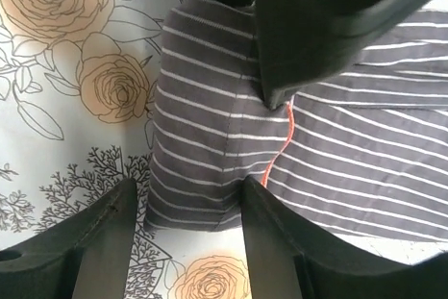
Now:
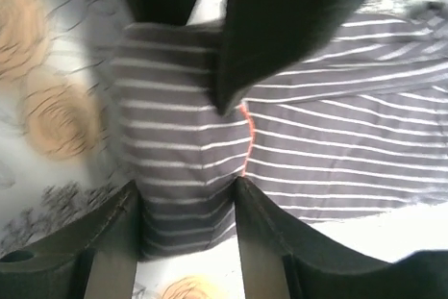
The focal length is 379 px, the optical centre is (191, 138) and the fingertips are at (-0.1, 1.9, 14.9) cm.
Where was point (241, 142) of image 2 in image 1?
[274, 140]
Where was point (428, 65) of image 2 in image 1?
out of view
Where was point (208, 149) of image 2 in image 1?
[235, 138]
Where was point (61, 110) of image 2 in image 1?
[113, 76]
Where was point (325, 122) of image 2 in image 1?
[384, 133]
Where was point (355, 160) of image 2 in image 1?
[414, 178]
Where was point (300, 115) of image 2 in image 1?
[355, 122]
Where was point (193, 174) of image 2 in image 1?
[212, 159]
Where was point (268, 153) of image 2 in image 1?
[309, 153]
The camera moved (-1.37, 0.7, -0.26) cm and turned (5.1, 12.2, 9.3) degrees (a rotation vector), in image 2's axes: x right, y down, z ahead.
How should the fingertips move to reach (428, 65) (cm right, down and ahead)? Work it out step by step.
Match in image 1: out of view, so can't triangulate
Estimated depth: about 19.7 cm
Right of the camera: about 12.5 cm
Down from the camera: about -3.8 cm
Offset = (right, down, depth) - fingertips = (12.5, -3.8, 19.7) - (-0.1, 1.9, 14.9) = (12.6, -5.7, 4.8) cm
Between the fingers? no
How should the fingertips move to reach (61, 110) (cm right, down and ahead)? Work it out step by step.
Match in image 1: (113, 76)
Lens distortion: small
Corrected for the turn = (113, 76) rotated by (-5.1, -12.2, -9.3) degrees = (18, 128)
Disparity in x = 18 - 61 = -43 px
Pixels from centre = 18 - 191 = -173 px
Depth = (focal length * move right - pixels from centre * move ahead) / disparity = (379 * (-1.37) - (-173) * (-0.26)) / (-43) = (-519.23 - 44.98) / (-43) = -564.21 / (-43) = 13.1 cm
Right of the camera = (x - centre x) * depth / focal length = (61 - 191) * 13.1 / 379 = -4.5 cm
Down from the camera = (y - centre y) * depth / focal length = (110 - 138) * 13.1 / 379 = -1.0 cm
Offset = (right, down, depth) - fingertips = (-4.5, -1.0, 13.1) - (-0.1, 1.9, 14.9) = (-4.4, -2.9, -1.8) cm
Between the fingers? no
